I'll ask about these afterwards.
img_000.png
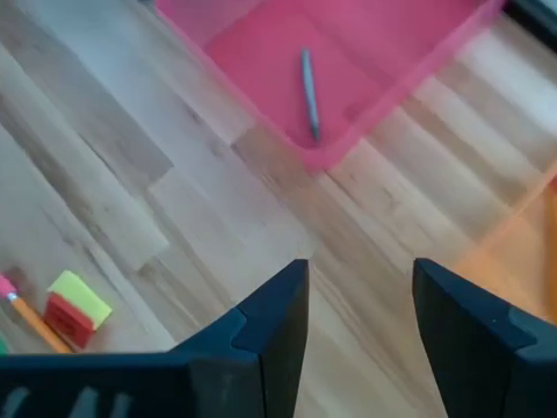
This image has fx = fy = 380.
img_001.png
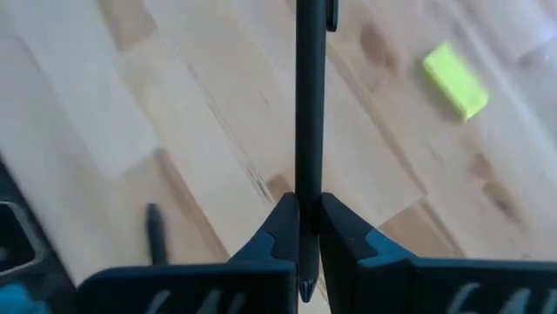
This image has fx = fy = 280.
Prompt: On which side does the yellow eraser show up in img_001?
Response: Right

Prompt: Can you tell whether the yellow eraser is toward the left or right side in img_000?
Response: Left

